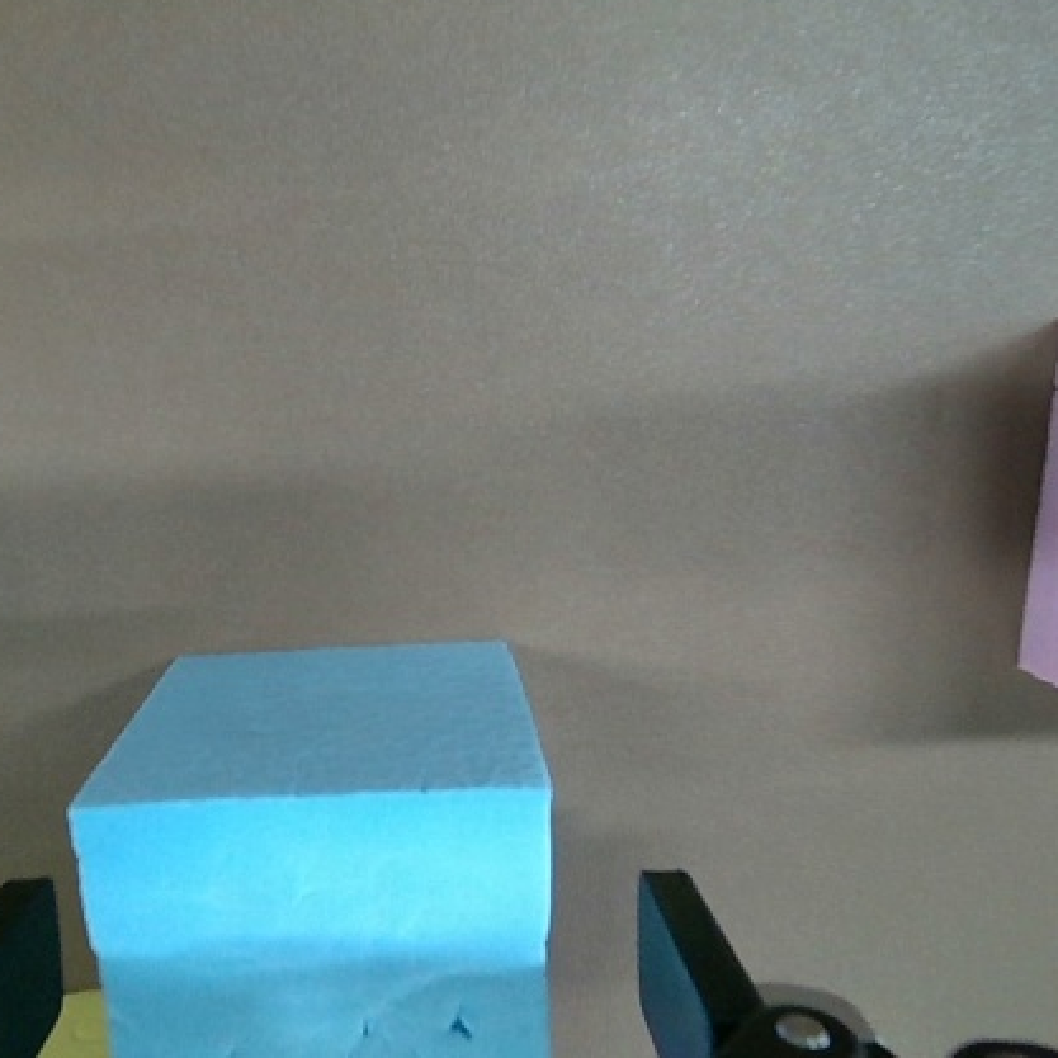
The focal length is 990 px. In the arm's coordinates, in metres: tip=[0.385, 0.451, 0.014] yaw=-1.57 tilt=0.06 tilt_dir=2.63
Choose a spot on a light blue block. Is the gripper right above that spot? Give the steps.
Light blue block: at (320, 899)
Going straight down, the gripper lands at: (349, 891)
Error right in the picture ≈ 0.001 m
Error up in the picture ≈ 0.024 m
Picture right, in the arm's axes = (cos(yaw), sin(yaw)) = (cos(-1.57), sin(-1.57)) = (0.001, -1.000)
Picture up, in the arm's axes = (-sin(yaw), cos(yaw)) = (1.000, 0.001)
Move = error right * picture right + error up * picture up = 0.001 * (0.001, -1.000) + 0.024 * (1.000, 0.001) = (0.024, -0.001) m
Goal = tip + move = (0.385, 0.451) + (0.024, -0.001) = (0.409, 0.450) m
Distance to move = sqrt(0.024^2 + (-0.001)^2) = 0.024 m
Lined up (within 0.02 m)? 0.024 >= 0.02, so no
